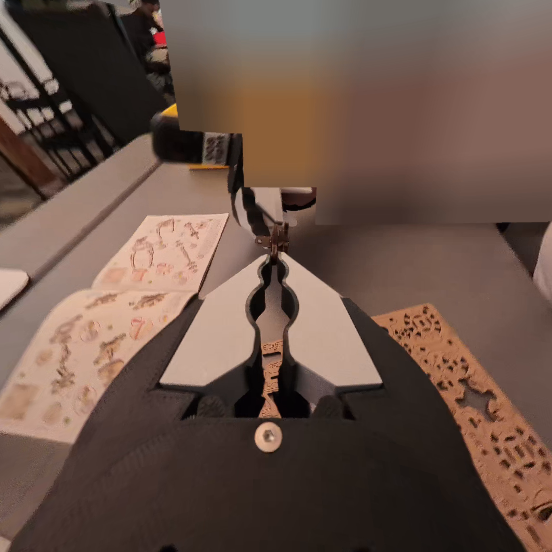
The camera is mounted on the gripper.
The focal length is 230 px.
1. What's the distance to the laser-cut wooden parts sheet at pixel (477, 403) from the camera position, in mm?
about 172 mm
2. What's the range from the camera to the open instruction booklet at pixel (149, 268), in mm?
about 298 mm
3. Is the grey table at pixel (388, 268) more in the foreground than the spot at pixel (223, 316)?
no
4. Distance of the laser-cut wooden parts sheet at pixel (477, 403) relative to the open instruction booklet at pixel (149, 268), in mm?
about 353 mm
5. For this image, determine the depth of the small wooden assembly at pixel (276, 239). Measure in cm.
about 16 cm
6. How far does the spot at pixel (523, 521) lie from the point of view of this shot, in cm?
about 13 cm
